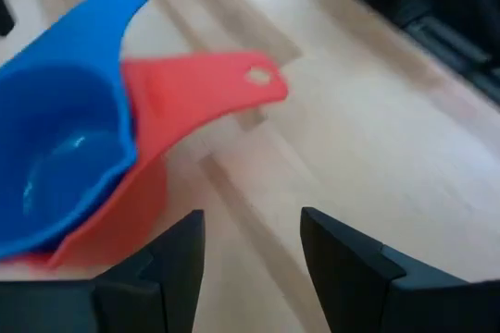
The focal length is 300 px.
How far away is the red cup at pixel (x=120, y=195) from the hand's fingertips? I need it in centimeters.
About 4.7 centimeters
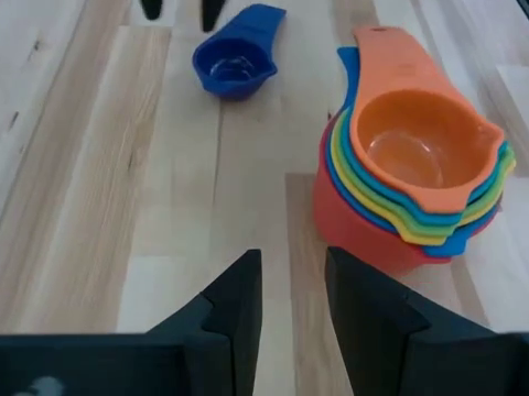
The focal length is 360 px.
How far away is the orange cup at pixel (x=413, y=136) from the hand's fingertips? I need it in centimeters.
About 10.8 centimeters
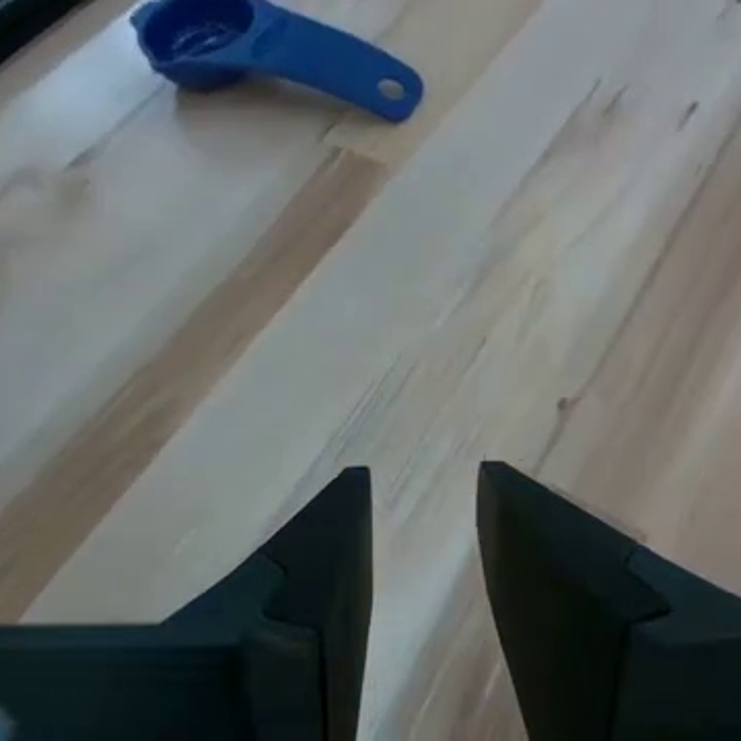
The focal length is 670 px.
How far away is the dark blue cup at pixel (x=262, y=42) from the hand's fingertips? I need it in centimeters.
About 23.0 centimeters
